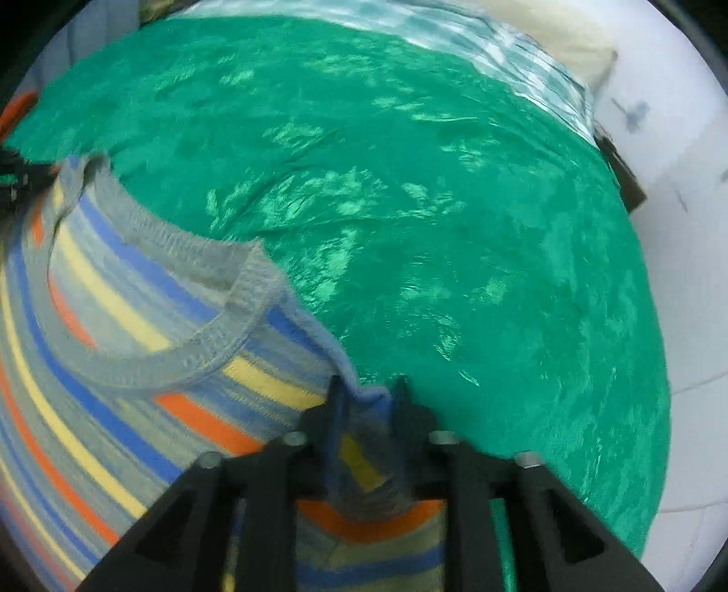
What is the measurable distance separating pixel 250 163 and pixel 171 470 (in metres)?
0.16

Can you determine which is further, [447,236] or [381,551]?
[447,236]

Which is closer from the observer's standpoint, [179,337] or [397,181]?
[179,337]

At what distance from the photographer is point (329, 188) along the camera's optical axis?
138mm

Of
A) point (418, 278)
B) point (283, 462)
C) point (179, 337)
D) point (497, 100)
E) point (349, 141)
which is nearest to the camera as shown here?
point (283, 462)

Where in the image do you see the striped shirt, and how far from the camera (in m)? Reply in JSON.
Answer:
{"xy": [137, 364], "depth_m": 0.086}

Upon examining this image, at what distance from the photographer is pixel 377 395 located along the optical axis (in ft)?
0.35

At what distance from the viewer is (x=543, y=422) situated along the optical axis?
117mm

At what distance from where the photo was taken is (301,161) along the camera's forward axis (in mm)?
143

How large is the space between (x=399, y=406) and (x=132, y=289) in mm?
127

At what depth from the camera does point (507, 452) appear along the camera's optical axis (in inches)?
4.29

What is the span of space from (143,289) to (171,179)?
0.07 meters

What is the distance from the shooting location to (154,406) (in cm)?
8.5

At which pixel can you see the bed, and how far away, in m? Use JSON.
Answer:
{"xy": [455, 228], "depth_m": 0.150}

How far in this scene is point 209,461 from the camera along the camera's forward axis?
2.49 inches

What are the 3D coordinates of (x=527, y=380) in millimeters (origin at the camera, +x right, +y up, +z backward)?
(84, -35, -124)

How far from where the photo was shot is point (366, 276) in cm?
12.4

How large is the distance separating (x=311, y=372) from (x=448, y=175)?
155 millimetres

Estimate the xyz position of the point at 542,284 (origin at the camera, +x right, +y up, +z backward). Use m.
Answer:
(0.113, 0.017, -0.153)
